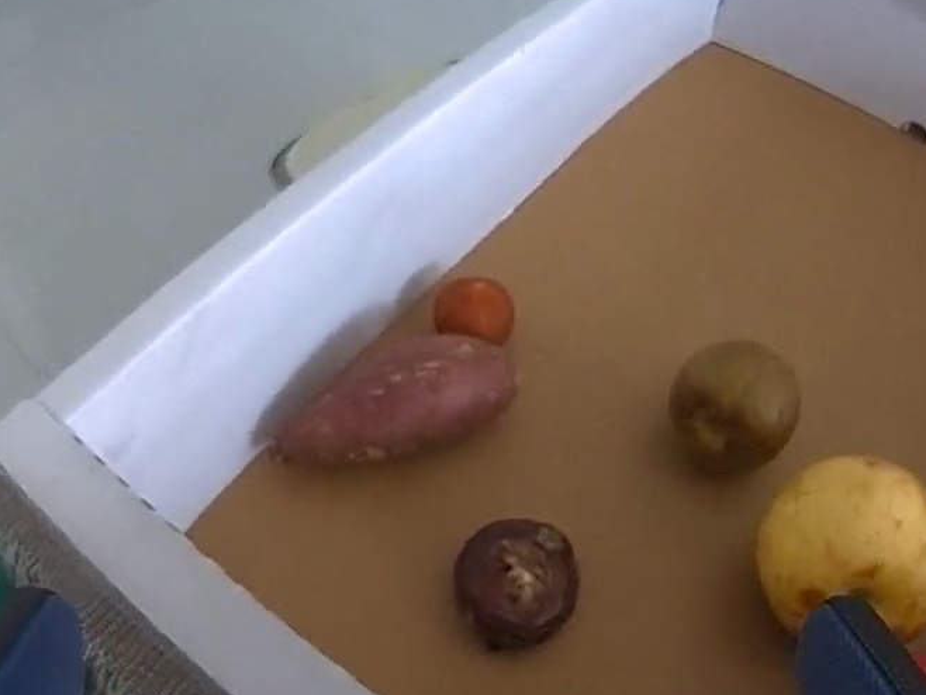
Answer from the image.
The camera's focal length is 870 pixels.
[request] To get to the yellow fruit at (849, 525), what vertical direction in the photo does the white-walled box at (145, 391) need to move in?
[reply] Down.
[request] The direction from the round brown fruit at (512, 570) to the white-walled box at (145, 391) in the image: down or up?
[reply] Up.
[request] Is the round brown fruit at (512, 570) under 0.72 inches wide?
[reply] No.
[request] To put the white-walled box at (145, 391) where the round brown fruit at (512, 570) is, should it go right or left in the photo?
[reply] Right.
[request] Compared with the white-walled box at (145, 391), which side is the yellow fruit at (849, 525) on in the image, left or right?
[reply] Right.
